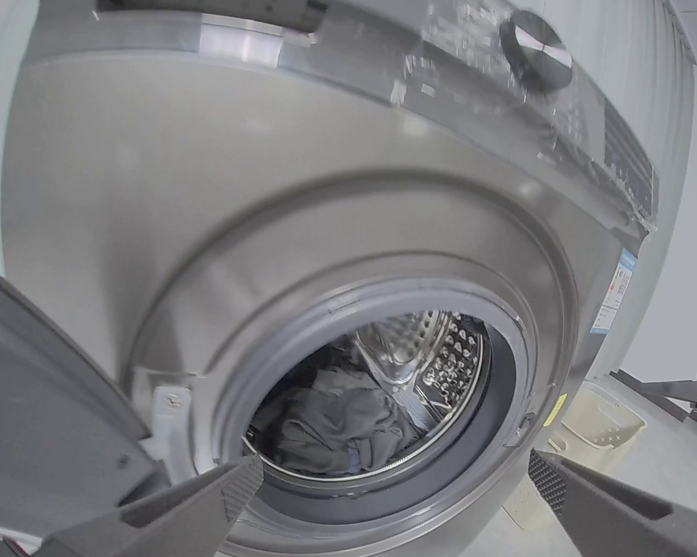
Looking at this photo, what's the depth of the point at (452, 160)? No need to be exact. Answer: around 16 cm
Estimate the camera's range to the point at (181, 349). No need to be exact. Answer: around 16 cm
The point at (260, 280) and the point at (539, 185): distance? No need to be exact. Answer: around 20 cm
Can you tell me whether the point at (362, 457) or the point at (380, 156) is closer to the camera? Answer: the point at (380, 156)
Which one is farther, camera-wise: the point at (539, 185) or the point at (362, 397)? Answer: the point at (362, 397)
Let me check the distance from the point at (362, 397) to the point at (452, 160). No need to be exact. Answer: around 35 cm
